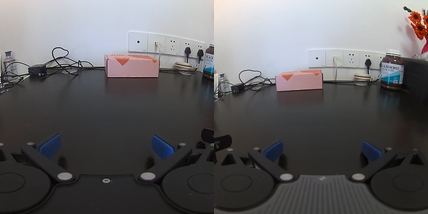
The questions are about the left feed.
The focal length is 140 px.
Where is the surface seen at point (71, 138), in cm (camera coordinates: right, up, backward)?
(-4.8, -4.2, -18.4)

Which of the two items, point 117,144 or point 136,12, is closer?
point 117,144

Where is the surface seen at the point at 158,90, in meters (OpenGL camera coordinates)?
(0.134, 0.043, -0.351)

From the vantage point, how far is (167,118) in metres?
0.228

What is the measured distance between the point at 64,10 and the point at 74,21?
0.250ft

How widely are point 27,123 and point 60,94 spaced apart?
13.5cm

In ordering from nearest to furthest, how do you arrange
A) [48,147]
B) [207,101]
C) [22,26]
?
[48,147] < [207,101] < [22,26]

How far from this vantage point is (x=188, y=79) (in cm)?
45.9

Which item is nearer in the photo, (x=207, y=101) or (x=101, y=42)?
(x=207, y=101)

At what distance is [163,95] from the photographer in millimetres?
319

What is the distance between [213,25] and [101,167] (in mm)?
873

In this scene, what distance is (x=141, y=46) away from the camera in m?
0.581

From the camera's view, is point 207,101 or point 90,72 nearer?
point 207,101

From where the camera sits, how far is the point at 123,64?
427 millimetres

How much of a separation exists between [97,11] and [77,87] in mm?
390

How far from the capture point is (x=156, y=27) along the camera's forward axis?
0.546 m

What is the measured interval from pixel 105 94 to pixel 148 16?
46.7 cm

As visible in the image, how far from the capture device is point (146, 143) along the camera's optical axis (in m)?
0.174

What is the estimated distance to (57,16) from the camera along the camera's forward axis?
1.670 feet

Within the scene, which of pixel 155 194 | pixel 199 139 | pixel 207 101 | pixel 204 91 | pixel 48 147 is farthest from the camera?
pixel 204 91

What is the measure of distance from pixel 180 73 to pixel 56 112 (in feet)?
1.698

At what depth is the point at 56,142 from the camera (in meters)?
0.129

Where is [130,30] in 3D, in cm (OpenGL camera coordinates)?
(10.6, 33.6, -55.3)
